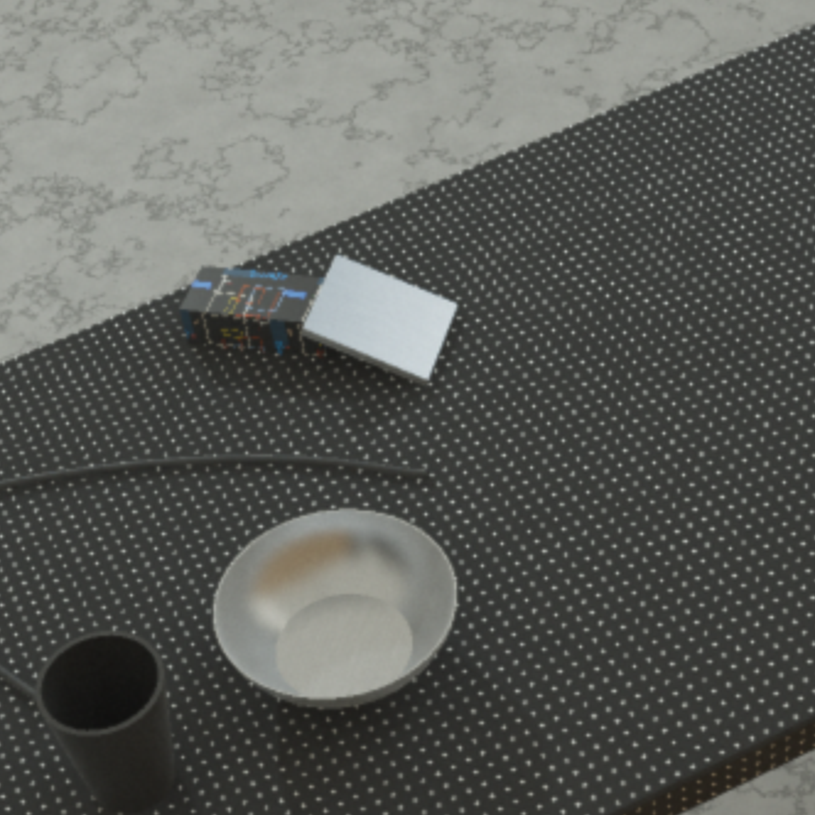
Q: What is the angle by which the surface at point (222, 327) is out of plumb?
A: approx. 1°
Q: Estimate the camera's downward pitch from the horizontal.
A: approx. 44°
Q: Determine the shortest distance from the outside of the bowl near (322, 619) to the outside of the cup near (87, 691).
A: approx. 42 millimeters
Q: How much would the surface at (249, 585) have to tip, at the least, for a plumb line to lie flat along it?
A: approx. 31°
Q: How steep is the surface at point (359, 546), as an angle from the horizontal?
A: approx. 55°
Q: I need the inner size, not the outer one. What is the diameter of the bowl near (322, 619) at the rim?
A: approx. 133 millimeters
